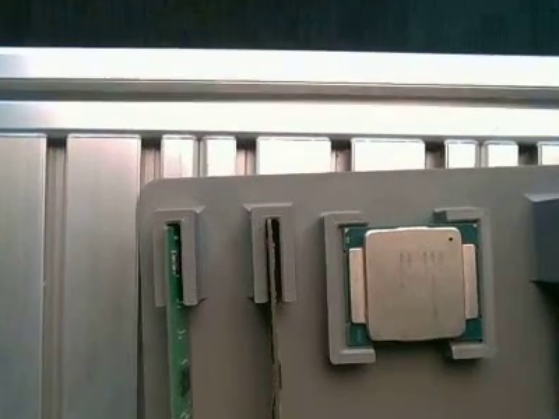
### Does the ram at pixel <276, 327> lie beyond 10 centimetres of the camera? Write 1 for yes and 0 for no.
1

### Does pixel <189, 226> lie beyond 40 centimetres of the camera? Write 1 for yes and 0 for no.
0

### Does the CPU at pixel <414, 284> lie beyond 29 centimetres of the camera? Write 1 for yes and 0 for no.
0

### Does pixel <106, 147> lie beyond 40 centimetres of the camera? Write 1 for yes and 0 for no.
0

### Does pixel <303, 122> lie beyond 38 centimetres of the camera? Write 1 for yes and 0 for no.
0

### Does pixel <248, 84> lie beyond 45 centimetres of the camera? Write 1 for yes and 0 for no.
0

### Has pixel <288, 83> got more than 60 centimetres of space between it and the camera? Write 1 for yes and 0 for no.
0

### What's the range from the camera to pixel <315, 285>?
Close to 22.2 centimetres.

